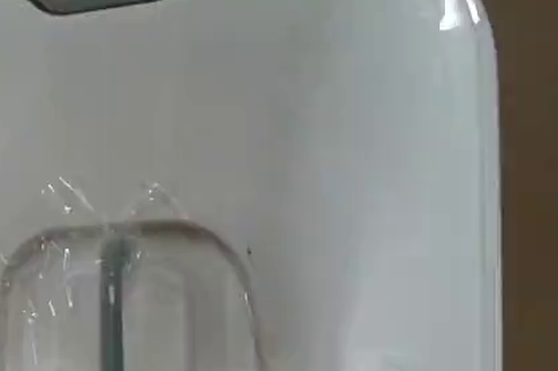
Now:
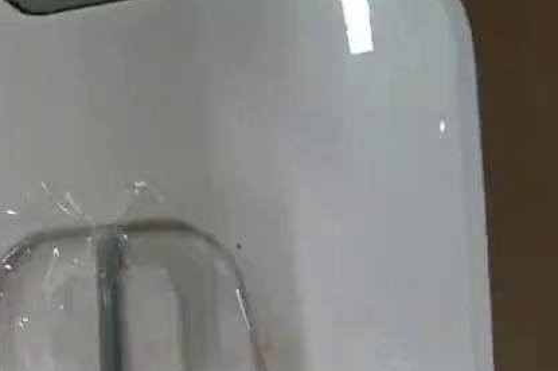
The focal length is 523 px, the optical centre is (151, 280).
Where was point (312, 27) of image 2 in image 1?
out of view
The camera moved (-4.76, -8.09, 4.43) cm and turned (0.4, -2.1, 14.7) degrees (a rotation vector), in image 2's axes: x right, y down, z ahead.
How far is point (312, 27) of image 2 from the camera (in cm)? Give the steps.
In image 1: out of view, so can't triangulate
Depth ≈ 15.7 cm
